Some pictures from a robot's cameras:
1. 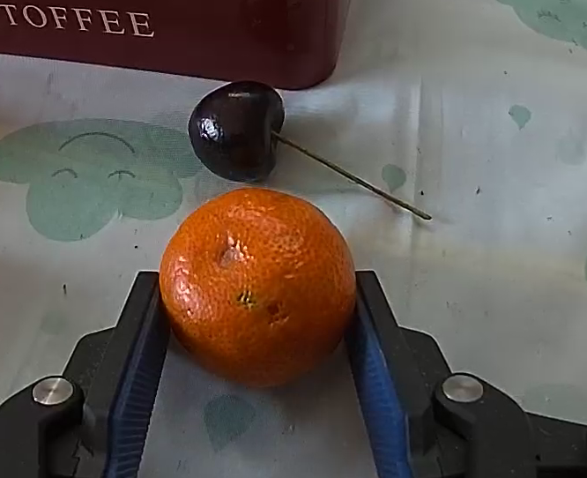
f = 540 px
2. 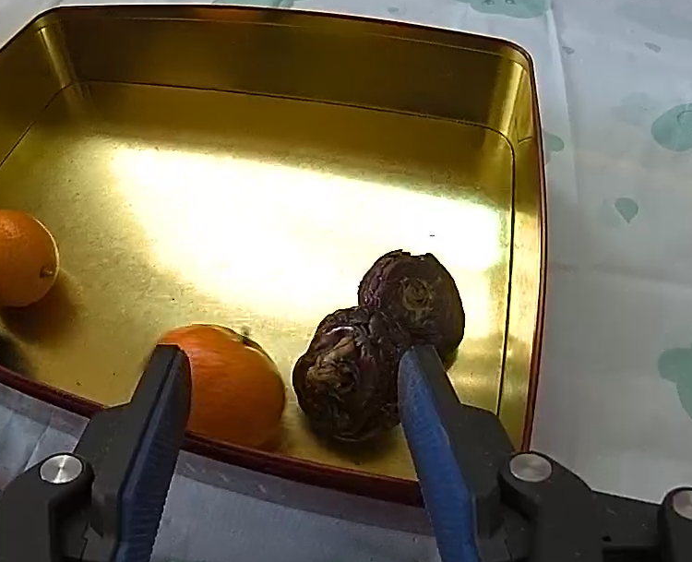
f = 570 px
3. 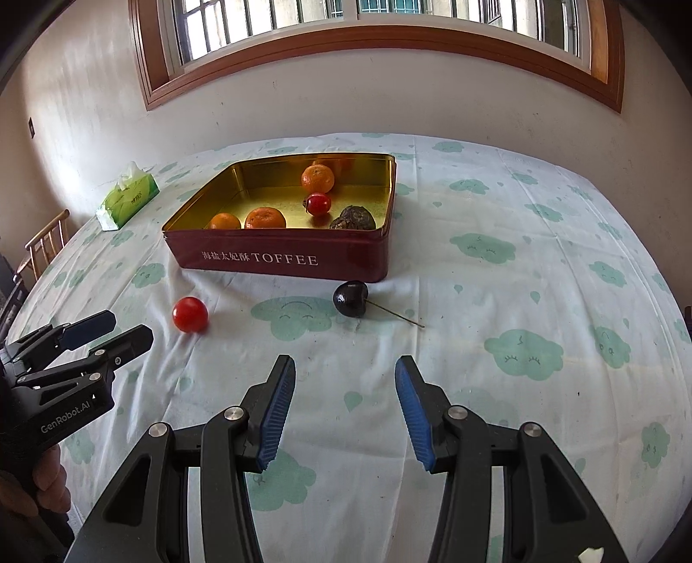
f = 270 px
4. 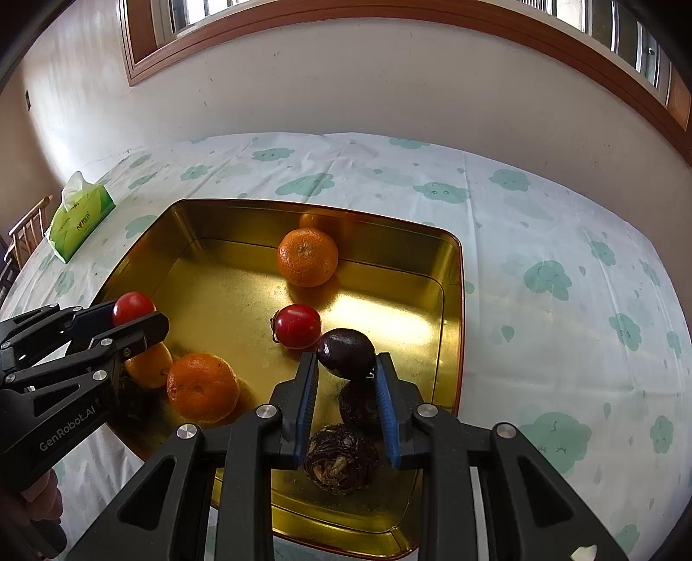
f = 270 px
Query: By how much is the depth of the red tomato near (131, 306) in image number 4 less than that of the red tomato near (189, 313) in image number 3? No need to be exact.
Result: 64 mm.
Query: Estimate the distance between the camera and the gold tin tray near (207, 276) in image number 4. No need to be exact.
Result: About 205 mm.
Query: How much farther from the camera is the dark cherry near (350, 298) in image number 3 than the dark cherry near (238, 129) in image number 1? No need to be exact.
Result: 53 mm.
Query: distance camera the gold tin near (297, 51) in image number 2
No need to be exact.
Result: About 237 mm.
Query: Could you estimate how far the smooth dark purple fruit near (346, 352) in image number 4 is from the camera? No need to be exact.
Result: About 114 mm.
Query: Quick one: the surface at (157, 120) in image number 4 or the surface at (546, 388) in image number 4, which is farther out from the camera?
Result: The surface at (157, 120) in image number 4.
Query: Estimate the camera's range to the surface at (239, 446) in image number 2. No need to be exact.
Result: About 124 mm.
